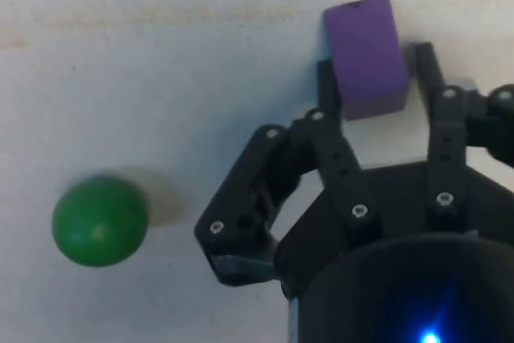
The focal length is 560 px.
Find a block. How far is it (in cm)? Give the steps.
Pixel: (361, 41)
Endpoints: (333, 66), (401, 50)
Span in pixels = √((401 - 333)² + (66 - 50)²) = 70 px
Real span ≈ 2.8 cm
Depth = focal length · real span / span in pixels = 560 · 2.8 / 70 = 22.4 cm
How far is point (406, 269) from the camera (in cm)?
11.3
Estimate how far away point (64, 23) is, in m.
0.237
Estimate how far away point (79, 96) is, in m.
0.258
